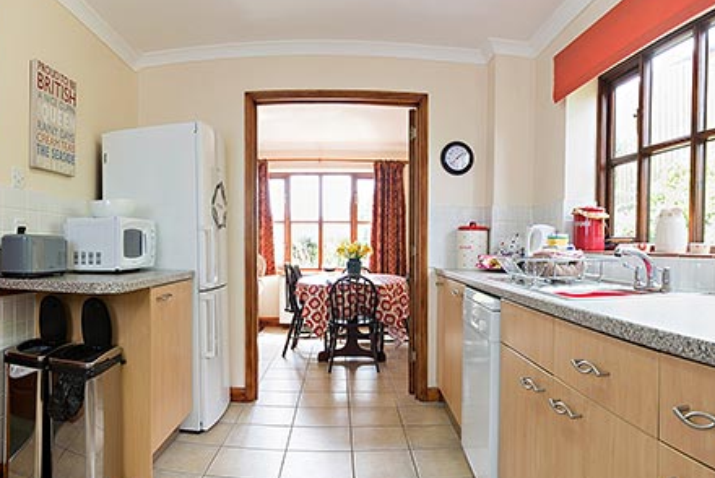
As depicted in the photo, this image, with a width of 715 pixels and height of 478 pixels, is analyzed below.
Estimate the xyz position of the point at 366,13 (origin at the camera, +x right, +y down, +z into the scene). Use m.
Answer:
(0.04, -1.31, 2.85)

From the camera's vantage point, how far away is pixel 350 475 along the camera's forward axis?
2.12 meters

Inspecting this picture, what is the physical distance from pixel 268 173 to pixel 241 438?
4.71m

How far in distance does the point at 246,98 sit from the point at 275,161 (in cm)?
347

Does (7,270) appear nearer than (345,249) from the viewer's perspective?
Yes

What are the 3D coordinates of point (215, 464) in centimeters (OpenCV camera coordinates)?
(-70, 111, 216)

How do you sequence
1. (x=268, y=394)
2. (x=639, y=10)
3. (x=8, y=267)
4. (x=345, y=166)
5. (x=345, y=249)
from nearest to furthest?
(x=8, y=267)
(x=639, y=10)
(x=268, y=394)
(x=345, y=249)
(x=345, y=166)

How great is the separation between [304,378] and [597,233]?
7.76 feet

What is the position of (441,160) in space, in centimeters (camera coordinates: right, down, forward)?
(56, -53, 334)

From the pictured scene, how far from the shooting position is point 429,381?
324 centimetres

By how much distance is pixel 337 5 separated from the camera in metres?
2.75

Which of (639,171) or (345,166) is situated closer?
(639,171)

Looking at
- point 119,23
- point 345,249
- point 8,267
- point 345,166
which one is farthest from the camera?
point 345,166

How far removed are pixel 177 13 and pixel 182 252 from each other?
140cm

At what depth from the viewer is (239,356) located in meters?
3.11

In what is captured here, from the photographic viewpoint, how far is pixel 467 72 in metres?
3.39

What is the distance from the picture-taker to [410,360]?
11.2ft

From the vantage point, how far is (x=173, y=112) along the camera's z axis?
3198 mm

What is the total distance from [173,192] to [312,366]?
226cm

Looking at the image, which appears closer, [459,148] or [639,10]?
[639,10]

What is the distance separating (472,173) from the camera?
3.37 metres

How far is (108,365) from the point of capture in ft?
5.84

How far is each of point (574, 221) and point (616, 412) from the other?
5.95 ft
